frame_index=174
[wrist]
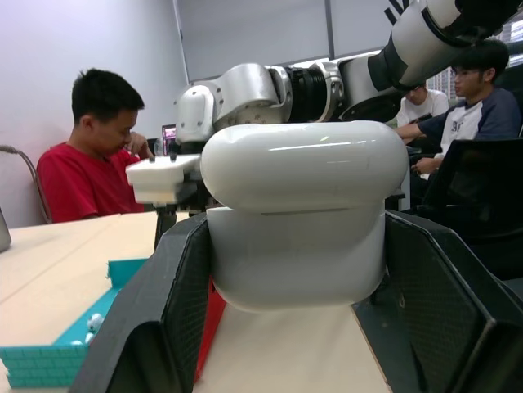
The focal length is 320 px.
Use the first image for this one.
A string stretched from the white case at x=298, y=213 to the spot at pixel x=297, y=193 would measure 0.009 m.
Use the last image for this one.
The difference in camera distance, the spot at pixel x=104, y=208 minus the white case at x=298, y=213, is 0.999 m.
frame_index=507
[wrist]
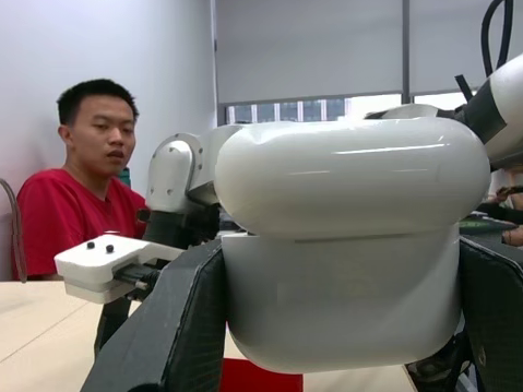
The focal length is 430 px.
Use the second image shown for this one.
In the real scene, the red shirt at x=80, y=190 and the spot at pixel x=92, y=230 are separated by 0.100 m, point to point.
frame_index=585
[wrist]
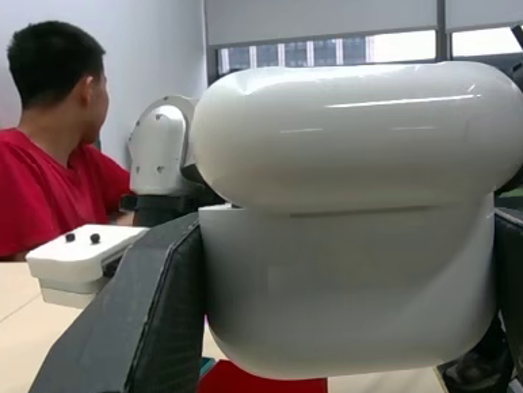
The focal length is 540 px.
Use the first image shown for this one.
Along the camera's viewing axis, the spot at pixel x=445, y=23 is 0.258 m out.
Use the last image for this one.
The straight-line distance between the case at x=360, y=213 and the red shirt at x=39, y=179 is 1.101 m.
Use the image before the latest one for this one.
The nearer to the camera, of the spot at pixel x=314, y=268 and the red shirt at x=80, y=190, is the spot at pixel x=314, y=268.
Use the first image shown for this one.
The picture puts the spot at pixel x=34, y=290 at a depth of 0.466 m.
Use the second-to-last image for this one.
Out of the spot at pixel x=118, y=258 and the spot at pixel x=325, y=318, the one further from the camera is the spot at pixel x=118, y=258.
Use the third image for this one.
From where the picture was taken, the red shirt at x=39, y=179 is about 1.088 m away.
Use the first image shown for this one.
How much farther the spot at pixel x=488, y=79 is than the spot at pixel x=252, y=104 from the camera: 0.890 m.
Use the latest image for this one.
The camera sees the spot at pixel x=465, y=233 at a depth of 0.087 m.
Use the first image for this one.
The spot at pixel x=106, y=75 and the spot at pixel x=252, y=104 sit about 0.859 m from each other.
